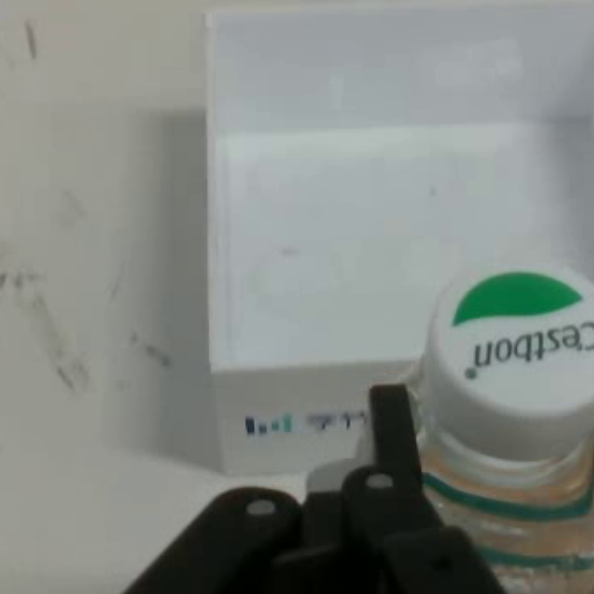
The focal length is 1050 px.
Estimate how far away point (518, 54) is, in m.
0.509
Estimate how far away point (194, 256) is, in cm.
49.9
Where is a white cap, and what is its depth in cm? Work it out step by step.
Location: (523, 354)
Edges: (507, 459), (537, 268)
Size in pixels = sqrt((537 - 507)^2 + (459 - 268)^2) = 193 px
Actual size ≈ 3.4 cm
Distance from the camera = focal length * actual size / size in pixels = 1050 * 3.4 / 193 = 18.5 cm
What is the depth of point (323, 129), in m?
0.540
